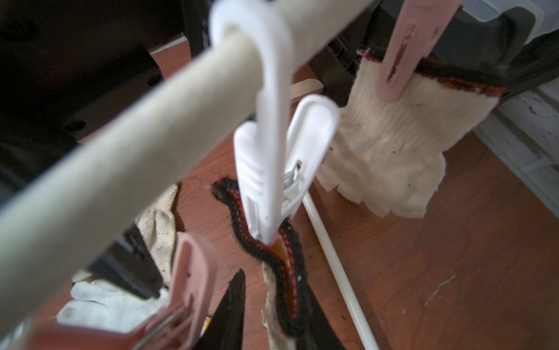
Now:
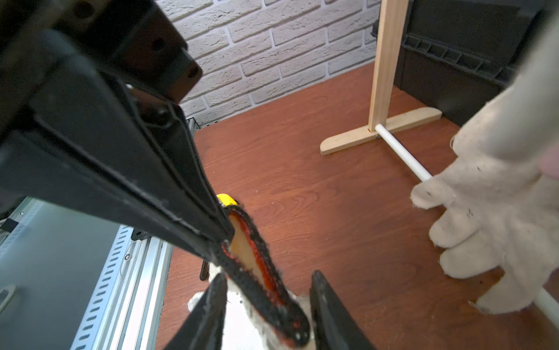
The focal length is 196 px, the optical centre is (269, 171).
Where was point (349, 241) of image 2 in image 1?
[222, 229]
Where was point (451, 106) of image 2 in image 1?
[328, 81]
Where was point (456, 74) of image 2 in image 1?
[329, 53]
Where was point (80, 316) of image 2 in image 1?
out of view
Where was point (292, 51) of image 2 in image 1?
out of view
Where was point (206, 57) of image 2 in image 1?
out of view
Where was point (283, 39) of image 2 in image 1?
out of view
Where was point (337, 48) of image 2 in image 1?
out of view
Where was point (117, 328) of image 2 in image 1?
out of view
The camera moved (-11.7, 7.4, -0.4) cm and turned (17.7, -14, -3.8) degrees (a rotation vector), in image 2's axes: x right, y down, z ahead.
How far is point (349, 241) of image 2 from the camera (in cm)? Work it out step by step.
In image 1: (222, 229)
Lens distortion: small
With the camera's turn undone = (222, 229) rotated by (-17.7, 14, 3.8) degrees = (261, 299)
Disparity in x = 261 − 349 = -88 px
Pixels from centre = 261 − 269 = -8 px
Depth = (focal length × move right − pixels from centre × move ahead) ÷ disparity = (196 × (-11.7) − (-8) × (-0.4)) ÷ (-88) = (-2293.2 − 3.2) ÷ (-88) = -2296.4 ÷ (-88) = 26.1 cm
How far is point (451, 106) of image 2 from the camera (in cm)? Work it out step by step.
In image 1: (328, 81)
Lens distortion: small
With the camera's turn undone = (328, 81) rotated by (-17.7, 14, 3.8) degrees = (382, 147)
Disparity in x = 382 − 451 = -69 px
Pixels from centre = 382 − 269 = 113 px
Depth = (focal length × move right − pixels from centre × move ahead) ÷ disparity = (196 × (-11.7) − 113 × (-0.4)) ÷ (-69) = (-2293.2 − (-45.2)) ÷ (-69) = -2248 ÷ (-69) = 32.6 cm
